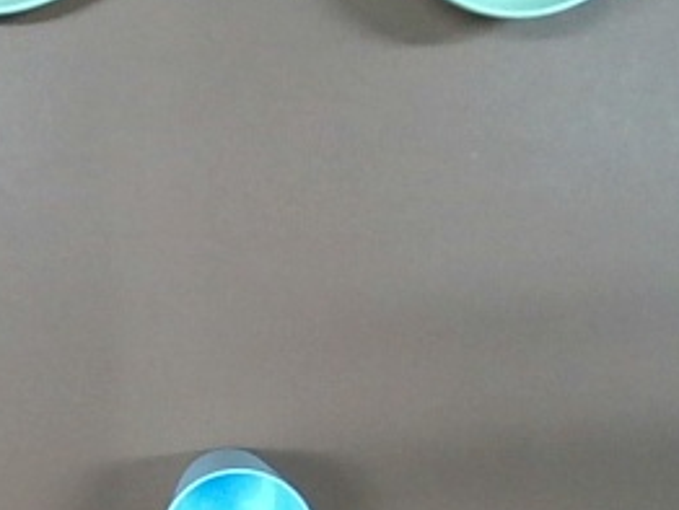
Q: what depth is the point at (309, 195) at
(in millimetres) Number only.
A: 561
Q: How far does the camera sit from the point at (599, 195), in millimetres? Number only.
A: 588
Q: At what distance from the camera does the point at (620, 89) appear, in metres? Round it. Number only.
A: 0.59
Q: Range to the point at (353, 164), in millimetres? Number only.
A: 564
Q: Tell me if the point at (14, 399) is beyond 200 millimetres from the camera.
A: yep
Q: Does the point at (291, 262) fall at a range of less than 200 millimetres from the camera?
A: nope
